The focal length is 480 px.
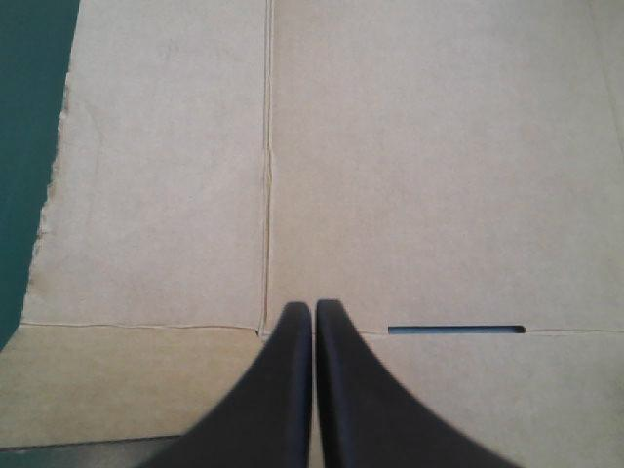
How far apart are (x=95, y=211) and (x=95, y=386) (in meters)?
0.091

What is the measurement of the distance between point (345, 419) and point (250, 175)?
0.693 feet

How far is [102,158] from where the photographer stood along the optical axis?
10.86 inches

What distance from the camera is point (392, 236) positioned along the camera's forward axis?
0.835ft

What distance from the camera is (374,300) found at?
0.798 feet

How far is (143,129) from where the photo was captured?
0.283m

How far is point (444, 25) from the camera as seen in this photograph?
30.2cm

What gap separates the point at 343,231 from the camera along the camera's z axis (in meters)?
0.257

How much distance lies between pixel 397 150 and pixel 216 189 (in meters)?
0.104

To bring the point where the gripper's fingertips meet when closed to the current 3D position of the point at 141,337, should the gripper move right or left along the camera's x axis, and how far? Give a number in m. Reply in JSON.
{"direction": "left", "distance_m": 0.083}

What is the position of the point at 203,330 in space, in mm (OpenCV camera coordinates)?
(-52, 60, 240)

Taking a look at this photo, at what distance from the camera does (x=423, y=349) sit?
0.234m

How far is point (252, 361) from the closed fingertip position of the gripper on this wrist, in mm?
124

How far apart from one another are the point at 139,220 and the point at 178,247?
0.027m

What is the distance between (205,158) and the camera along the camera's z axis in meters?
0.275

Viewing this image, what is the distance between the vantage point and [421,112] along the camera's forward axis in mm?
281

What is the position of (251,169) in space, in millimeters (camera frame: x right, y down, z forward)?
(-32, -23, 272)

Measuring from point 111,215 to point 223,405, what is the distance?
212 mm

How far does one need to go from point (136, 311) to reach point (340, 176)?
0.419 ft

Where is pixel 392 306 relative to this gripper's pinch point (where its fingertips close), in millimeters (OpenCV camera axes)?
(41, 17, 122)

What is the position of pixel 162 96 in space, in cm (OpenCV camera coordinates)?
(-8.7, -6.8, 29.0)

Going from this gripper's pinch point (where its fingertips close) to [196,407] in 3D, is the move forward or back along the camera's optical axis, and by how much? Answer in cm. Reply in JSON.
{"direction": "forward", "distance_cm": 10.5}
